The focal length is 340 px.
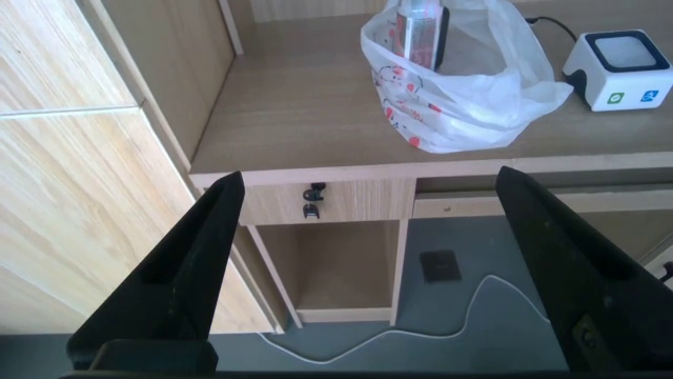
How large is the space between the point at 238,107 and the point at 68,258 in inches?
16.29

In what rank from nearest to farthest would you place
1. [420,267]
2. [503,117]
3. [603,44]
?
[503,117] < [603,44] < [420,267]

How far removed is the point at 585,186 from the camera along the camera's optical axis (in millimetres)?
526

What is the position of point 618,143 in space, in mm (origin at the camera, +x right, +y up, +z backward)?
(362, 73, -447)

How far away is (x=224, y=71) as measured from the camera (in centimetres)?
58.1

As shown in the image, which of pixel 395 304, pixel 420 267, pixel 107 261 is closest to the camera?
pixel 107 261

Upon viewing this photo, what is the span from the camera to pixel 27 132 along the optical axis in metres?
0.397

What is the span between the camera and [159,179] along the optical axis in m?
0.462

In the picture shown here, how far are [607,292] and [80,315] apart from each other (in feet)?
3.339

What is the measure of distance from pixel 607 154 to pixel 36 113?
683mm

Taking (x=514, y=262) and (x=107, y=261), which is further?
(x=514, y=262)

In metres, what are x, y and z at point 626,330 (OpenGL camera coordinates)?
(0.060, -0.027, -0.072)

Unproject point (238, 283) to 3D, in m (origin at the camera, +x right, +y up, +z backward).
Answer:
(-0.203, -0.169, -0.686)

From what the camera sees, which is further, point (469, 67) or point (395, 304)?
point (395, 304)

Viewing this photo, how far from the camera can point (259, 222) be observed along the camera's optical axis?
1.817 ft

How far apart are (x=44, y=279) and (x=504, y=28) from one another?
0.923m

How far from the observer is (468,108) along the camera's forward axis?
380mm

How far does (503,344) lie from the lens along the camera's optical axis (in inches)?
36.87

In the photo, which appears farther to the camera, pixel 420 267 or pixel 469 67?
pixel 420 267

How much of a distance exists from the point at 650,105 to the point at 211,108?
630 millimetres

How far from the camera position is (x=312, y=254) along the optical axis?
0.972 m

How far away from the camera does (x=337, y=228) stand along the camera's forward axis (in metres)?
1.015

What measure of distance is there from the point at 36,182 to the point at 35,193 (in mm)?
27
